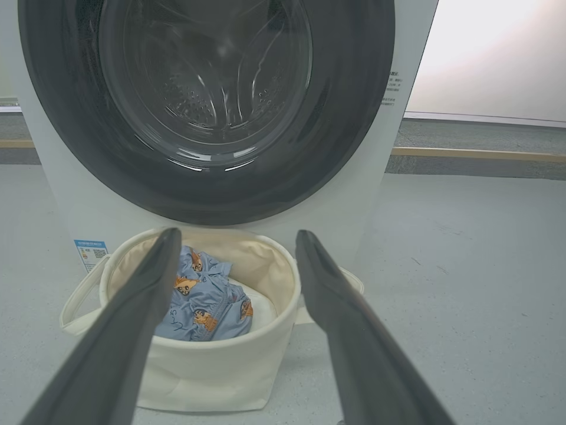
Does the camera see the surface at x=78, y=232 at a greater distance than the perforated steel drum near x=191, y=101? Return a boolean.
true

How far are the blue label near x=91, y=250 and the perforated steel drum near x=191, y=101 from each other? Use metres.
Roughly 0.398 meters.

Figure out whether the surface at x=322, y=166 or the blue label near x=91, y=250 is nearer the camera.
The closer one is the surface at x=322, y=166.

